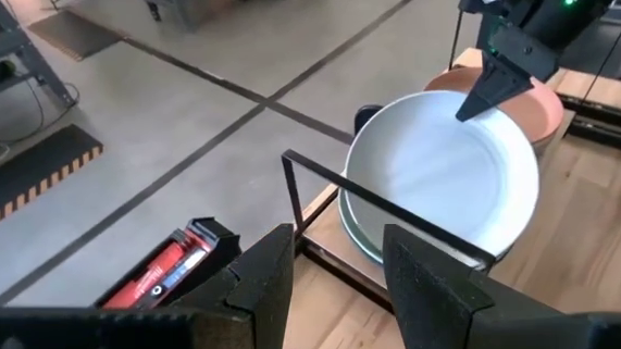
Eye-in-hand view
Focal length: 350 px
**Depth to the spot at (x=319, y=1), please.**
Roughly 11.3 ft.

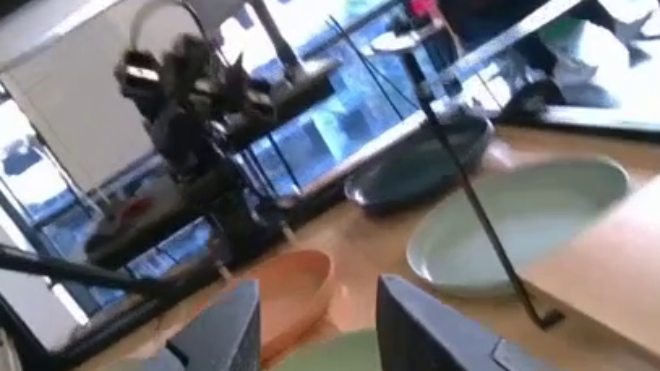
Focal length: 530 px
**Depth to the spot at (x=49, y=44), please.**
Roughly 9.6 ft.

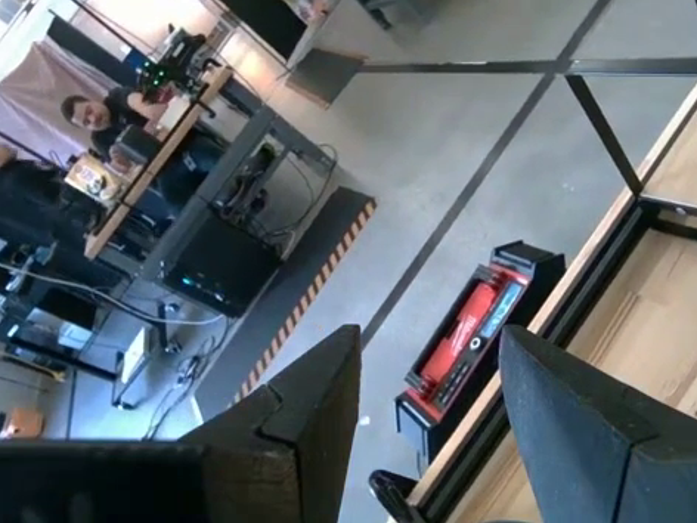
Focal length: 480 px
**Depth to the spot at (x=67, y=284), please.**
Roughly 12.2 ft.

